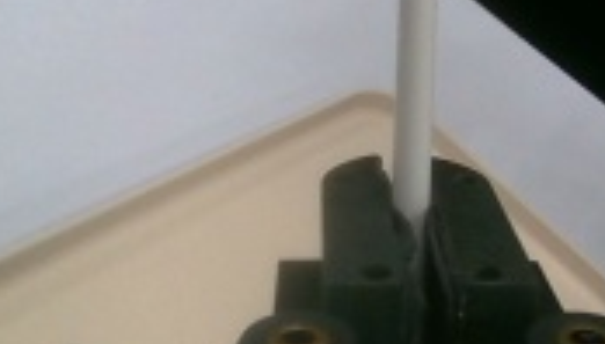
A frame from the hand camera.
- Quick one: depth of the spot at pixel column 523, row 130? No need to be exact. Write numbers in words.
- forty-nine centimetres
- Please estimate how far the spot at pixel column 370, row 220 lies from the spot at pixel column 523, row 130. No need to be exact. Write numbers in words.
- forty-two centimetres
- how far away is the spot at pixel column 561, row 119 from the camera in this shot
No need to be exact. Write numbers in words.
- fifty-two centimetres
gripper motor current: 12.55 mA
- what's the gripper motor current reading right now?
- The gripper motor current is 12.55 mA.
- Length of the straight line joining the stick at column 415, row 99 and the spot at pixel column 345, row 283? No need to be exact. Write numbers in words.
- three centimetres
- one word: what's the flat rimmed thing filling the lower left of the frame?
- Tray
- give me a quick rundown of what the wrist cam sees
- Two dark gripper jaws are at the lower right with a thin white rod standing upright between them. Behind them is a beige tray with a raised rim and rounded corner, on a pale bluish-white surface. The top right corner of the view is black.
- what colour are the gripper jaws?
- The gripper jaws are a very dark green, close to black.
